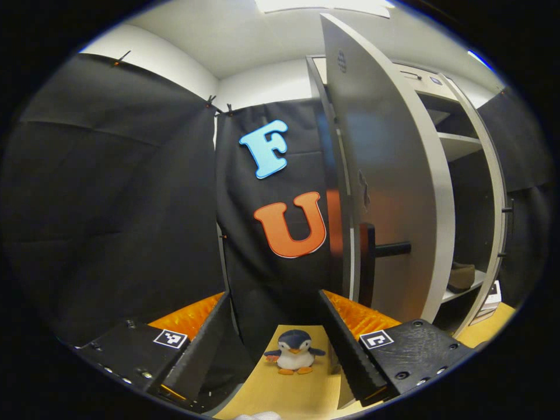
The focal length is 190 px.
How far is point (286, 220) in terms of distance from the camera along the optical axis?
0.92 m

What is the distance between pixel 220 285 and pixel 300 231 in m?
0.53

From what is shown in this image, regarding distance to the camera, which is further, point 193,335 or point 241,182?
point 241,182

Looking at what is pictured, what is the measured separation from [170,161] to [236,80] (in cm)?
155.9

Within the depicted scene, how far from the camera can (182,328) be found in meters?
0.07

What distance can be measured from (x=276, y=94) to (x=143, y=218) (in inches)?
61.17

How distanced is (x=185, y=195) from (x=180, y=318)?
75.5 centimetres

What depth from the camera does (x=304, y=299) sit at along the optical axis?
2.945ft

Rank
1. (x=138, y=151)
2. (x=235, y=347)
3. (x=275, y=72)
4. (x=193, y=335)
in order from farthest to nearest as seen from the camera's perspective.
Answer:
1. (x=275, y=72)
2. (x=235, y=347)
3. (x=138, y=151)
4. (x=193, y=335)

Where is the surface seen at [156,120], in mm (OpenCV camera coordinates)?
(-509, -422, 559)

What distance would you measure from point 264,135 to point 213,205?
50.9 cm

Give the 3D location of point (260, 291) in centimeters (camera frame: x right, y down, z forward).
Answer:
(-10.9, 51.5, 94.0)

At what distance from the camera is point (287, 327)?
787 millimetres

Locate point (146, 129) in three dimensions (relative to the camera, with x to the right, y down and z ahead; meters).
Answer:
(-0.520, -0.362, 0.526)

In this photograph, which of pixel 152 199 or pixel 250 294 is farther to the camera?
pixel 250 294

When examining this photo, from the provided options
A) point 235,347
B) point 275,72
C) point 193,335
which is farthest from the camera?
point 275,72

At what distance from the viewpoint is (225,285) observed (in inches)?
37.58

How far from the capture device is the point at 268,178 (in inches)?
37.22

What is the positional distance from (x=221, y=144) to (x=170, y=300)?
2.980 feet

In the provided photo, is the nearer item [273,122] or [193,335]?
[193,335]

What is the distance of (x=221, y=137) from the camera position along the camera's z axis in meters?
0.95

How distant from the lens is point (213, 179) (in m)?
0.92

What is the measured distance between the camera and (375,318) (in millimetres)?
85
